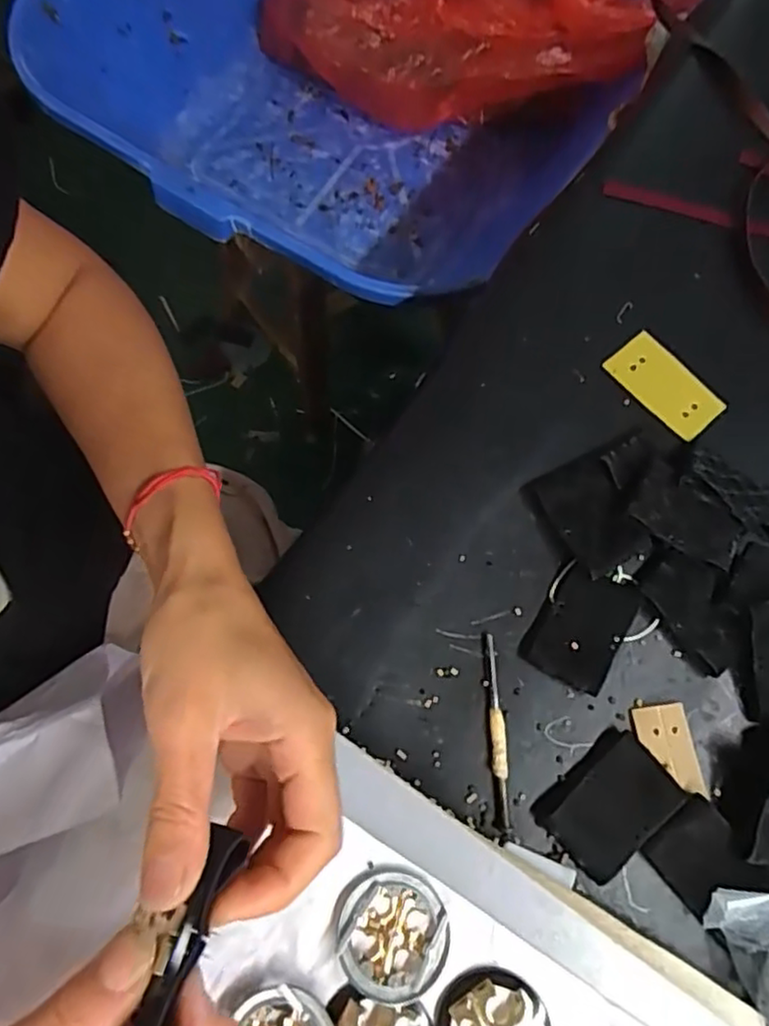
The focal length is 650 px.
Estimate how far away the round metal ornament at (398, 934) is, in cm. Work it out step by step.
Edge pixels: (391, 865), (391, 1004)
Actual size across the line of sight ≈ 5.6 cm
Apparent size = 1004 - 865 = 139 px
Distance = focal length · actual size / apparent size = 650 · 5.6 / 139 = 26.2 cm
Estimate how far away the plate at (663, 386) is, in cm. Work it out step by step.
Edge pixels: (621, 347), (708, 426)
Actual size across the line of sight ≈ 6.9 cm
Apparent size = √((708 - 621)² + (426 - 347)²) = 118 px
Distance = focal length · actual size / apparent size = 650 · 6.9 / 118 = 38.0 cm
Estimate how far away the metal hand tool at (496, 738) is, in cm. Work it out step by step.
Edge pixels: (491, 634), (503, 843)
Actual size across the line of sight ≈ 10.6 cm
Apparent size = √((503 - 491)² + (843 - 634)²) = 209 px
Distance = focal length · actual size / apparent size = 650 · 10.6 / 209 = 33.0 cm
